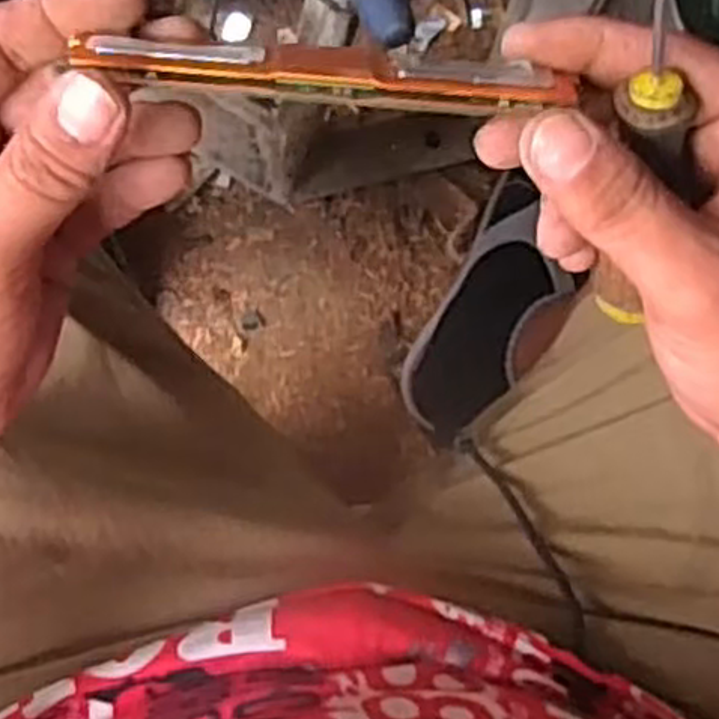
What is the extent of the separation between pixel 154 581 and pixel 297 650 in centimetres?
6.7

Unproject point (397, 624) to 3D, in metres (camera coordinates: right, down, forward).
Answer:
(0.013, 0.089, 0.380)

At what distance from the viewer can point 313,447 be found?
0.89 m

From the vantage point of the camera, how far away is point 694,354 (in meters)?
0.26

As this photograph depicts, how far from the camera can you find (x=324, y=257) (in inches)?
34.63

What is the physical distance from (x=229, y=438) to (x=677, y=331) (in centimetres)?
23.9

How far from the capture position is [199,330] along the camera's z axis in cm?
86.9

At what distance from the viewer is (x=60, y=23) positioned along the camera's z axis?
263mm

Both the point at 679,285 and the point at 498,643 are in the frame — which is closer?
the point at 679,285

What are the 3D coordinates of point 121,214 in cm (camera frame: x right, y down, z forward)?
(-6.7, -4.1, 29.2)

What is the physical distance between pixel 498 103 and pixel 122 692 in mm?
239

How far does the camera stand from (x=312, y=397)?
0.89 metres

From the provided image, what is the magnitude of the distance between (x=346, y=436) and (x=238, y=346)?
0.12m

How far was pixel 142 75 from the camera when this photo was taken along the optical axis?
248 mm

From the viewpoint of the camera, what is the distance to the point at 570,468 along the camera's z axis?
1.547 feet

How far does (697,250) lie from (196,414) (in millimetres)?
258

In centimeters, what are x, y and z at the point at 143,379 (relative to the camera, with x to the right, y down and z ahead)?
(-9.0, 0.7, 43.9)

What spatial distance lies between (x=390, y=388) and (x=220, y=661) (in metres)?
0.53

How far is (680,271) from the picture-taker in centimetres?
24.6
